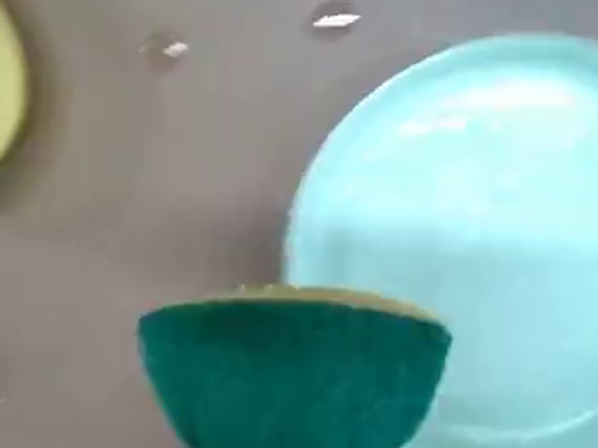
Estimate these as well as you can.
### Estimate the camera's range to the plate seen at (552, 250). (in millimetres) Just the number.
277

### Give the depth of pixel (355, 99) relative to the camera. (in millimetres) Just the number.
285

### Depth reading at pixel (493, 333), in millimetres? Just the number.
283

